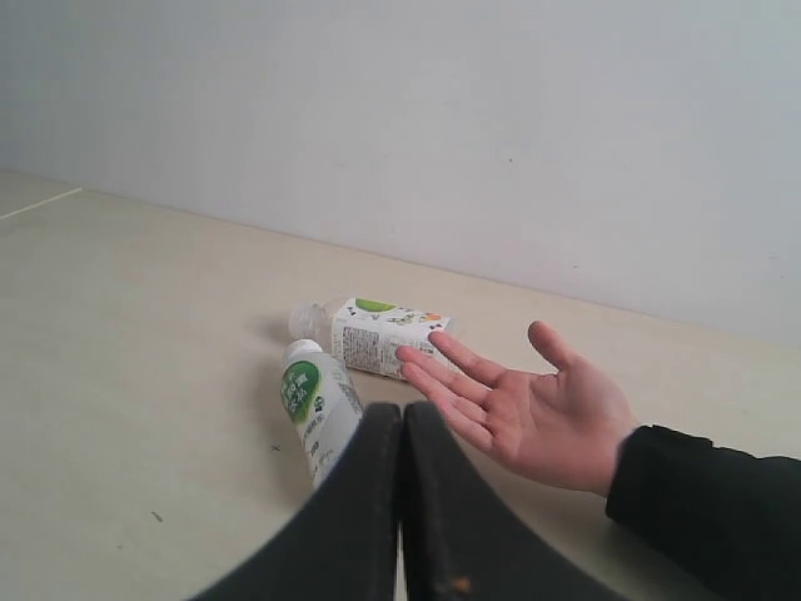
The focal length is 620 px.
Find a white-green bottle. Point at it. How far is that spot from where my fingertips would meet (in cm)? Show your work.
Where the fingertips would meet: at (395, 440), depth ≈ 12.0 cm
White-green bottle: at (318, 395), depth ≈ 51.8 cm
Forward = object depth - fingertip depth = 51.8 - 12.0 = 39.8 cm
Right of the fingertips ≈ -6.7 cm
Down from the fingertips ≈ 6.8 cm
Distance = √(forward² + right² + down²) = √(39.8² + (-6.7)² + 6.8²) = 40.9 cm
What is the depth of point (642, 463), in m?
0.385
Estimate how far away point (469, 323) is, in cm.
74.1
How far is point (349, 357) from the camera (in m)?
0.636
